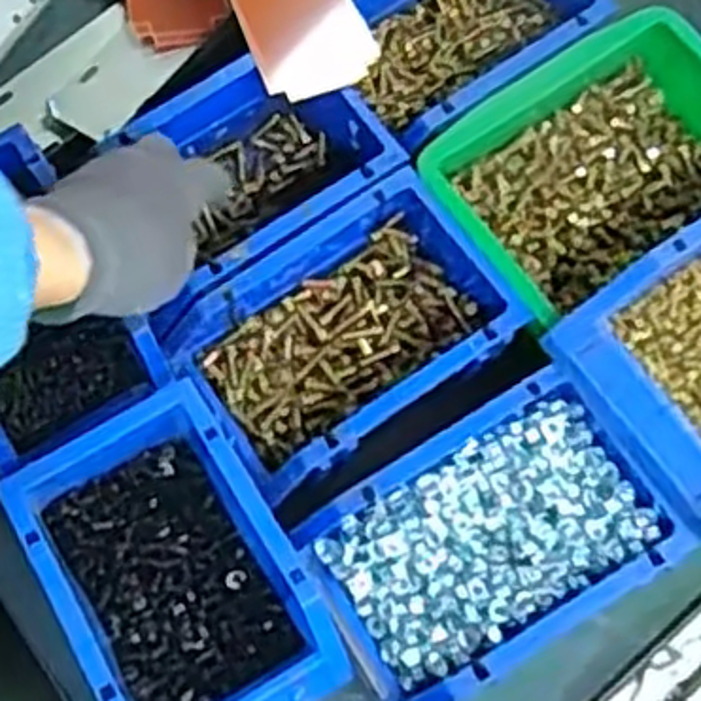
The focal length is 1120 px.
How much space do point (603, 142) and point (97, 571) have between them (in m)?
0.361

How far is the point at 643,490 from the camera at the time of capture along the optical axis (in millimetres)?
566

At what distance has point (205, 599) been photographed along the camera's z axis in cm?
56.7

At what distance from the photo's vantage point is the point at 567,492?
0.566 metres

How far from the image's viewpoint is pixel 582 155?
64.8cm

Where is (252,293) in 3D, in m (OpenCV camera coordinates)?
(-0.052, -0.030, 0.585)

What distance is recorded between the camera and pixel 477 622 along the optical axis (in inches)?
21.64

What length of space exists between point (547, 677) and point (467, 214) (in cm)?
22.7

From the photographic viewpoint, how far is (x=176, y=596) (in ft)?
1.855

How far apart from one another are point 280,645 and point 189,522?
7.1cm

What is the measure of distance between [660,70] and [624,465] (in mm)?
236

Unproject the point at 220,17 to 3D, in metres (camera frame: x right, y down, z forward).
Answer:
(-0.078, -0.199, 0.652)

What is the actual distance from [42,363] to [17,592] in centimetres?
11.7

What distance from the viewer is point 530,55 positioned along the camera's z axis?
0.614 meters

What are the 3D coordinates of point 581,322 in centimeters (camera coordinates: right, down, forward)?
(10.7, -1.6, 56.0)

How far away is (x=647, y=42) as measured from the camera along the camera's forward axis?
0.653 m

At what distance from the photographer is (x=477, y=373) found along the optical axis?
1.889 feet
